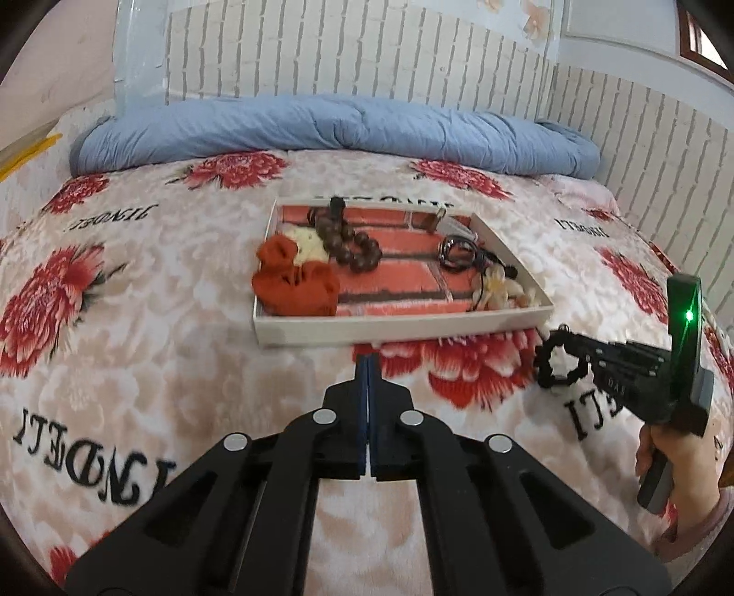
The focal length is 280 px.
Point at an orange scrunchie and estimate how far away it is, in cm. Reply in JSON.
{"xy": [307, 290], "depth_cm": 24.0}
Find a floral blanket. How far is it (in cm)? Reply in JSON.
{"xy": [131, 356], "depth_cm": 19.5}
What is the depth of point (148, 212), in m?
0.392
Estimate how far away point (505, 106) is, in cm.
106.1
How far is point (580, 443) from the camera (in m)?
0.188
